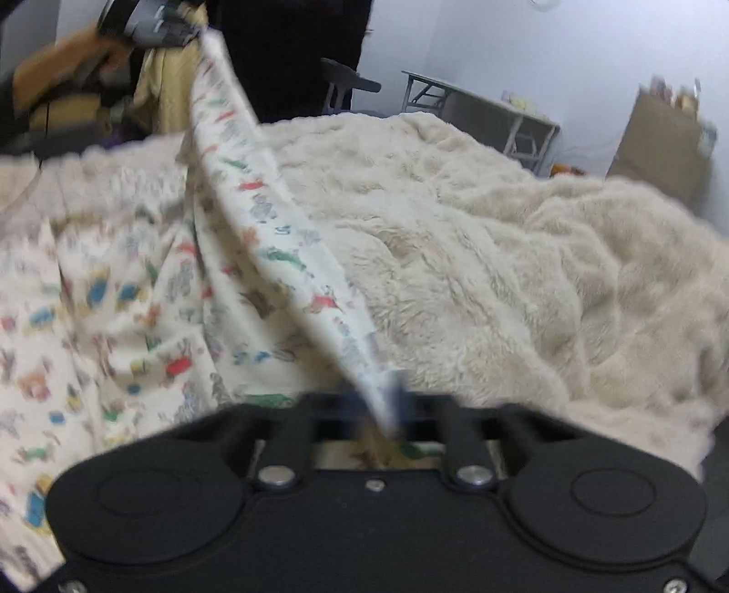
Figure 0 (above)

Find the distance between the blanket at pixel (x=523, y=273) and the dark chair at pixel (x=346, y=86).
Roughly 146.2cm.
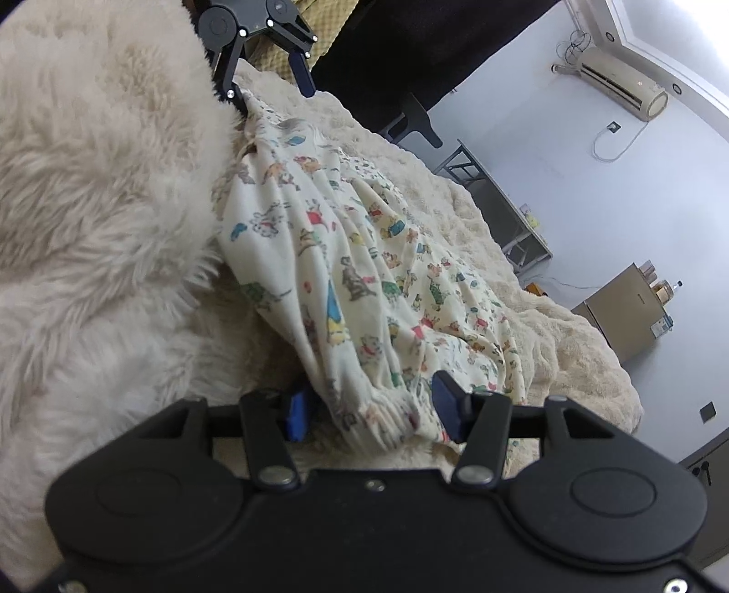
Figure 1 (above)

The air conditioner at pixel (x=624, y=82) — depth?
Roughly 163.1cm.
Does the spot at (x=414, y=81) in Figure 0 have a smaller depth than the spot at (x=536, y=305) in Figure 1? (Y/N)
N.
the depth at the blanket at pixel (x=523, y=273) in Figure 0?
Roughly 31.5cm.
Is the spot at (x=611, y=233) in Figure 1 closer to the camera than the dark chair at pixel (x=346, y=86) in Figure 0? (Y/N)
N.
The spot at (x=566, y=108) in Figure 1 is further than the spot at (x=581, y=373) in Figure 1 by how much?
Roughly 151.8cm.
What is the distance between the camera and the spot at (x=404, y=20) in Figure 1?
Roughly 158.1cm.
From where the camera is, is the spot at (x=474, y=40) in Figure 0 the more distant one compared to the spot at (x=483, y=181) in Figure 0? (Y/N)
Y.
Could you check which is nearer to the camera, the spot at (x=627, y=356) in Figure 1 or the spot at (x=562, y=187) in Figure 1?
The spot at (x=627, y=356) in Figure 1.
